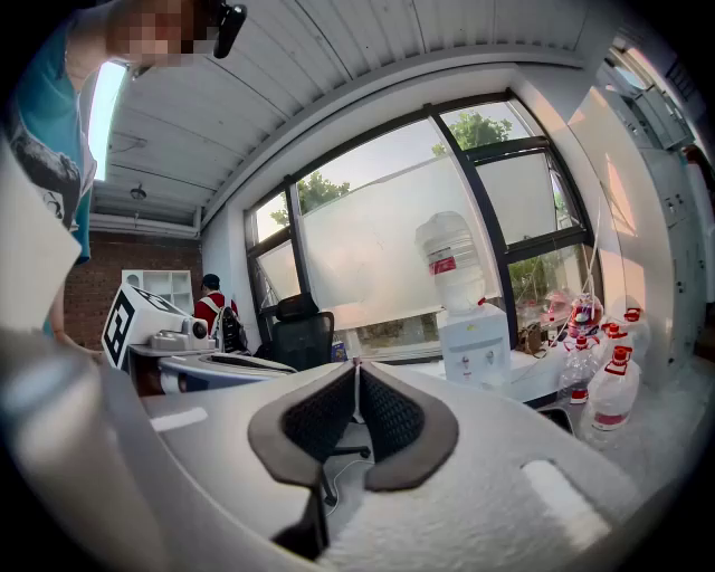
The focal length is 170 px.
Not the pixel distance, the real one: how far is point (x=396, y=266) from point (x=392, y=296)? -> 0.25 m
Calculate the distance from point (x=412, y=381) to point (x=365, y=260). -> 1.41 m
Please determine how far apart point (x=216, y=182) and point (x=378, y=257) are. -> 2.38 m
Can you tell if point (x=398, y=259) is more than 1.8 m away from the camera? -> nope
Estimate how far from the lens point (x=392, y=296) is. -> 1.38 m
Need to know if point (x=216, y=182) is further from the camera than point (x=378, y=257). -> yep
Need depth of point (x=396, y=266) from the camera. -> 1.35 m
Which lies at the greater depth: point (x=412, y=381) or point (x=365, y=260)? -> point (x=365, y=260)
